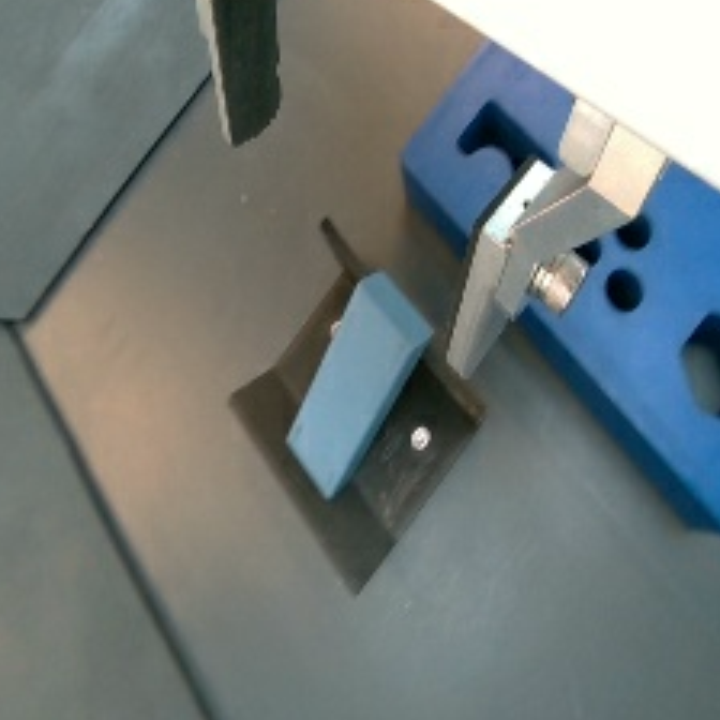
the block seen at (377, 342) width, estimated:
2 inches
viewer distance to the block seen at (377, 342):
10 inches
